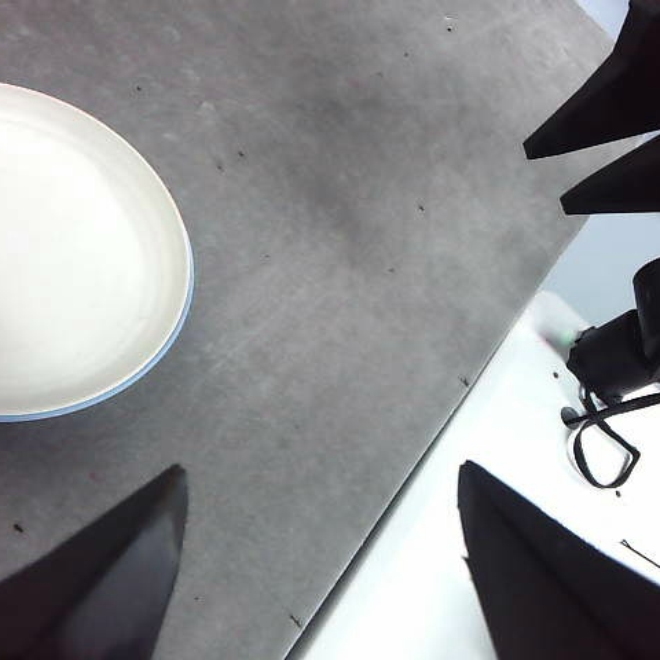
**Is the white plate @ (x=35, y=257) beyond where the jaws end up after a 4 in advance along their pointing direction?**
Yes

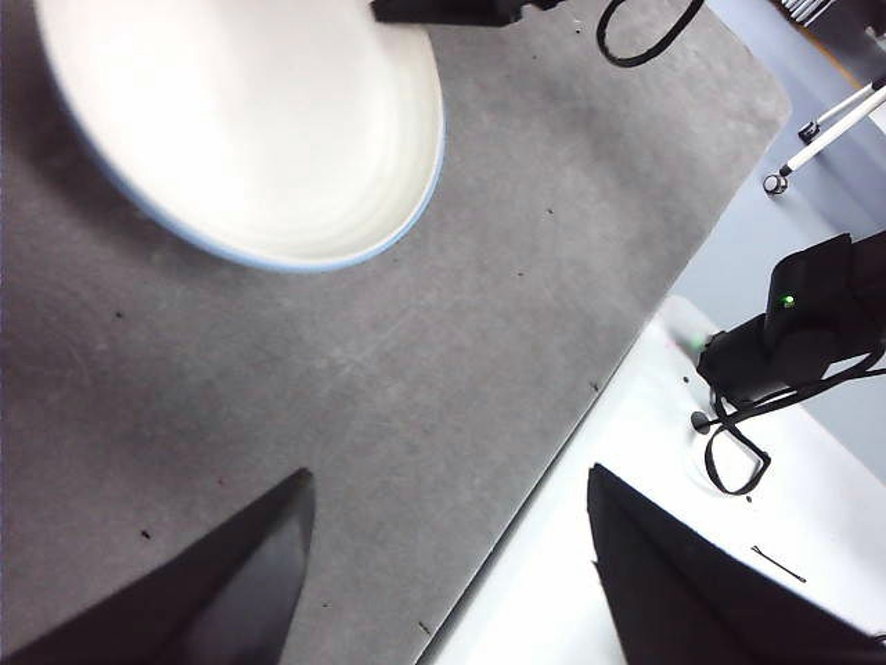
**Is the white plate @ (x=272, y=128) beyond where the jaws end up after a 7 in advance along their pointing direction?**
Yes

